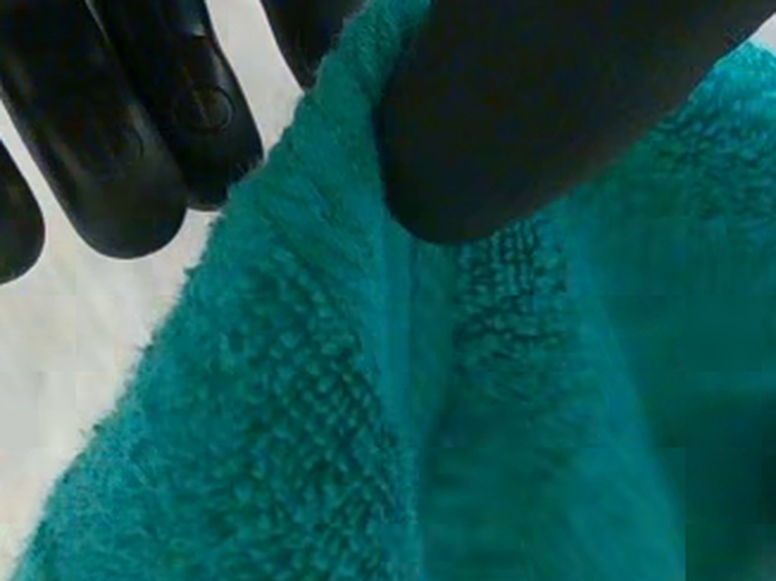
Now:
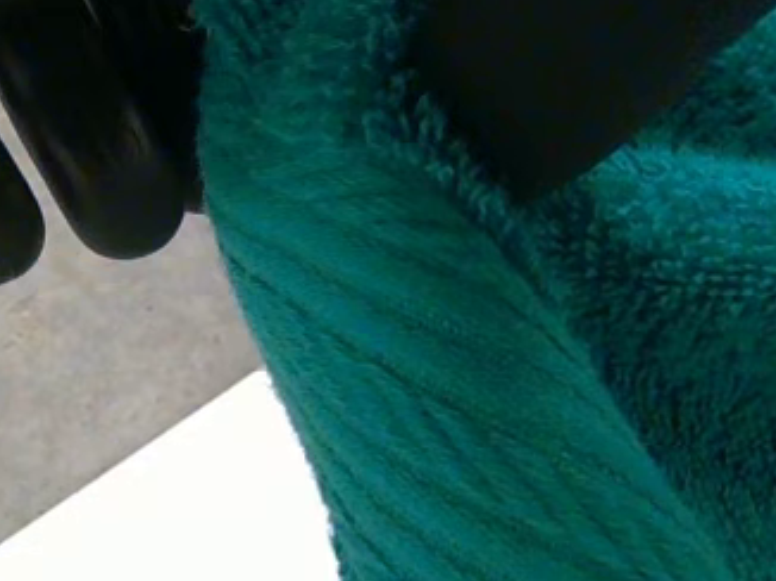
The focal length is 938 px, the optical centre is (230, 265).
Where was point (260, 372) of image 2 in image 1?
hidden
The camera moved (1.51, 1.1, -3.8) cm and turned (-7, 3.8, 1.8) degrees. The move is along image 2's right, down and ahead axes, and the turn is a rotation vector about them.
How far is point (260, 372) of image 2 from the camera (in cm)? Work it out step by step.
Same point in image 1: hidden, so can't triangulate
Depth by eye ≈ 72.5 cm
